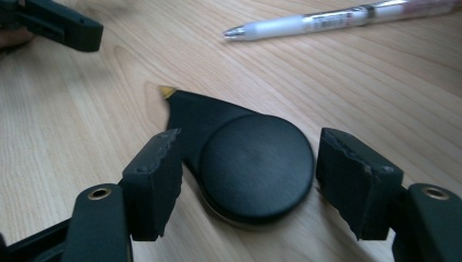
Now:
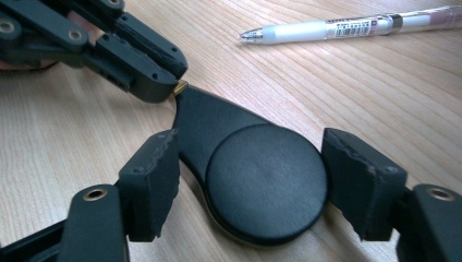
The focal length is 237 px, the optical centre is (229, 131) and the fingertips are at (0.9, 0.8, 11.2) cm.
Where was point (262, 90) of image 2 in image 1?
[243, 83]
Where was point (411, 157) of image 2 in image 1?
[382, 138]
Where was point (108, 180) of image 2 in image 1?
[101, 172]
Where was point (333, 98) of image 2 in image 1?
[310, 87]
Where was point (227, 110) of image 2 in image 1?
[214, 107]
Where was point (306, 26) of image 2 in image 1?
[286, 21]
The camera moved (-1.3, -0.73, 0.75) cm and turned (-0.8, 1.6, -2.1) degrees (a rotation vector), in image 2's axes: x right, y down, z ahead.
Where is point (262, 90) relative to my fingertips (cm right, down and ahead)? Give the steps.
In image 1: (243, 83)
Lens distortion: small
Without the rotation = (243, 83) rotated by (0.8, -1.6, 2.1) degrees = (238, 80)
Disparity in x = 238 - 262 = -24 px
Pixels from centre = 238 - 229 = 9 px
Depth = (focal length * move right - pixels from centre * move ahead) / disparity = (237 * (-1.3) - 9 * 0.75) / (-24) = (-308.1 - 6.75) / (-24) = -314.85 / (-24) = 13.1 cm
Right of the camera = (x - centre x) * depth / focal length = (262 - 229) * 13.1 / 237 = 1.8 cm
Down from the camera = (y - centre y) * depth / focal length = (90 - 131) * 13.1 / 237 = -2.3 cm
From the fingertips = (right, down, depth) - fingertips = (1.8, -2.3, 13.1) - (0.9, 0.8, 11.2) = (0.9, -3.1, 1.9) cm
If I closed now, would that point be between the fingertips? no
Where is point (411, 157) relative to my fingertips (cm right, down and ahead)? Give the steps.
In image 1: (382, 138)
Lens distortion: small
Without the rotation = (382, 138) rotated by (0.8, -1.6, 2.1) degrees = (372, 140)
Disparity in x = 372 - 411 = -39 px
Pixels from centre = 372 - 229 = 143 px
Depth = (focal length * move right - pixels from centre * move ahead) / disparity = (237 * (-1.3) - 143 * 0.75) / (-39) = (-308.1 - 107.25) / (-39) = -415.35 / (-39) = 10.7 cm
Right of the camera = (x - centre x) * depth / focal length = (411 - 229) * 10.7 / 237 = 8.2 cm
Down from the camera = (y - centre y) * depth / focal length = (157 - 131) * 10.7 / 237 = 1.2 cm
From the fingertips = (right, down, depth) - fingertips = (8.2, 1.2, 10.7) - (0.9, 0.8, 11.2) = (7.3, 0.4, -0.5) cm
If I closed now, would that point be between the fingertips? no
